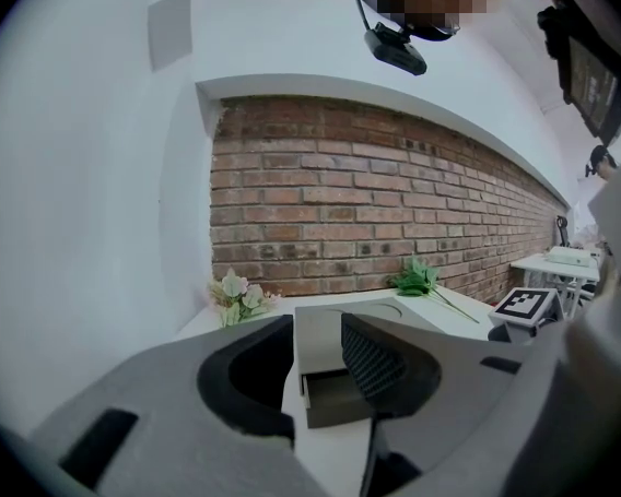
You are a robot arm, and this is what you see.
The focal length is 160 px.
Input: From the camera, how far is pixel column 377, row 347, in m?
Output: 0.065 meters, roughly.
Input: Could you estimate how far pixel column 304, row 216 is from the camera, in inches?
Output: I'd say 20.3 inches.
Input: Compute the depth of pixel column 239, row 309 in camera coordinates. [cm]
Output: Roughly 37.0 centimeters from the viewpoint.
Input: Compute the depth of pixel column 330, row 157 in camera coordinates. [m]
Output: Around 0.505 meters.
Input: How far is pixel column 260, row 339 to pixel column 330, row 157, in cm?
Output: My estimate is 56.5 centimeters.
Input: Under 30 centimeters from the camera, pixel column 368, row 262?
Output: No
